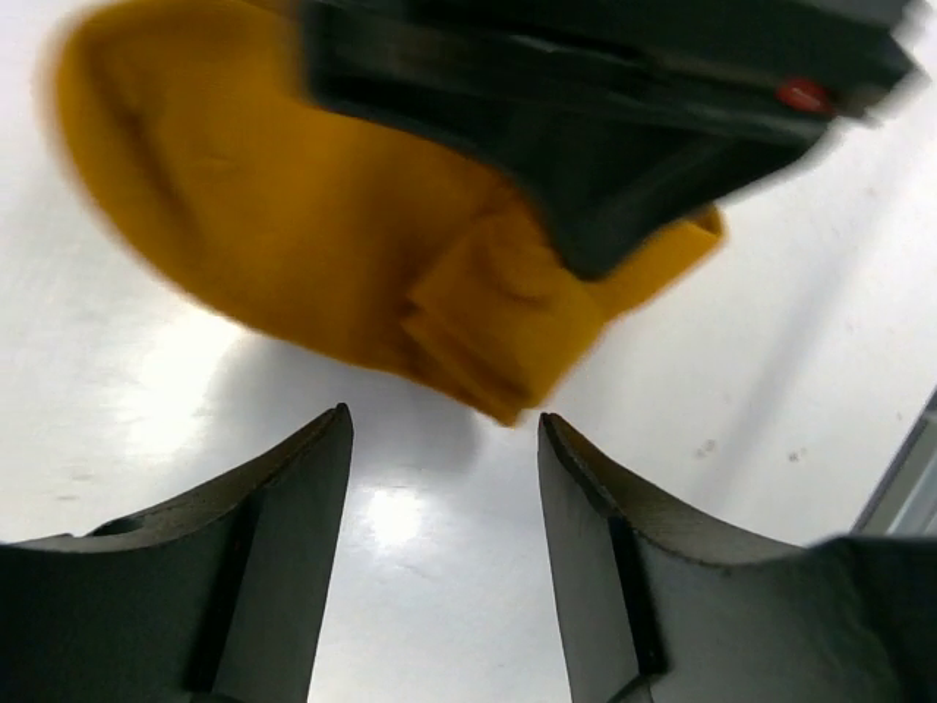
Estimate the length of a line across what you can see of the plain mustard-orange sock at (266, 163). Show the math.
True size ≈ 15.2 cm
Edge pixels: (58, 62), (602, 326)
Size in the image = √((602 − 58)² + (326 − 62)²) = 605 px
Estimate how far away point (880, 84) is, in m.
0.09
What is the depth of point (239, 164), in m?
0.16
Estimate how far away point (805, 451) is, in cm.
22.6
